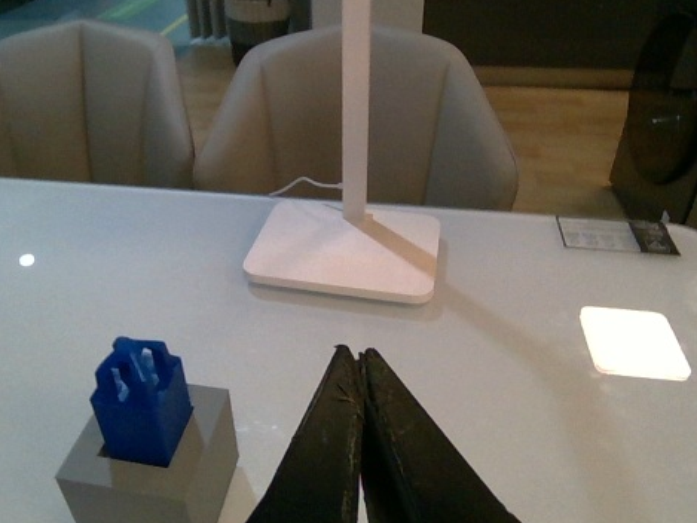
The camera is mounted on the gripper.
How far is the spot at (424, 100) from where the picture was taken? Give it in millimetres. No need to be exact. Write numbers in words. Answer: Nine hundred fourteen millimetres.
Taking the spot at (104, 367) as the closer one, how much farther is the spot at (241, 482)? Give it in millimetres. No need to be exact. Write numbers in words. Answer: One hundred twenty millimetres.
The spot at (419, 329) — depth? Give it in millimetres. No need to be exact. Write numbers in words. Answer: Six hundred twenty-seven millimetres.
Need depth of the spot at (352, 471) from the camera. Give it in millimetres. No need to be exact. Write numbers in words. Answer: Seventy-four millimetres.
